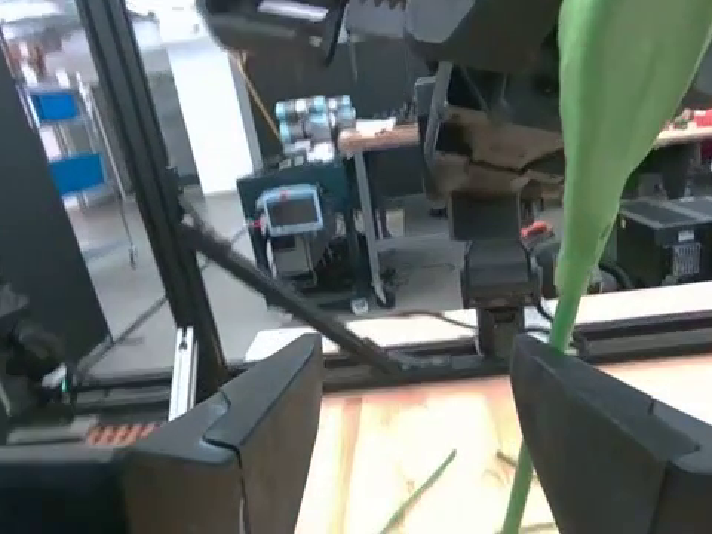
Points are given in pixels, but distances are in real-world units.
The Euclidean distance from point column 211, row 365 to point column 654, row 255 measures 1.96 metres.
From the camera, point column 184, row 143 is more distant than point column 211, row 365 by 4.18 metres.
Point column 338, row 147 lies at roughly 2.59 metres from the camera.
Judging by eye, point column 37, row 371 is 0.62 metres from the camera.
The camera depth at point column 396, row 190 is 2.89 metres.
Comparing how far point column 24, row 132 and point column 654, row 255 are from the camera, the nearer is point column 654, row 255.
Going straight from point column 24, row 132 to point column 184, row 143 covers 2.27 metres.
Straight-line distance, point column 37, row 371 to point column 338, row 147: 2.14 metres.
